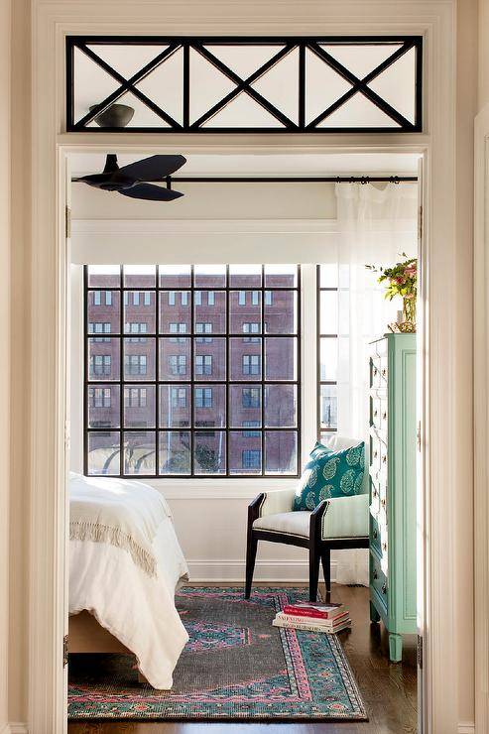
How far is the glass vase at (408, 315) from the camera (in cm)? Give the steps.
Opposite edges: (407, 297), (407, 332)
Real size ≈ 18.2 cm
Size in the image = 332 - 297 = 35 px
Focal length ≈ 790 px
Distance from the camera = focal length × real size / size in the image = 790 × 18.2 / 35 = 410.8 cm
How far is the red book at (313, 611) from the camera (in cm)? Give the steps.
Opposite edges: (282, 609), (346, 612)
Real size ≈ 35.9 cm
Size in the image = √((346 - 282)² + (612 - 609)²) = 64 px
Distance from the camera = focal length × real size / size in the image = 790 × 35.9 / 64 = 443.1 cm
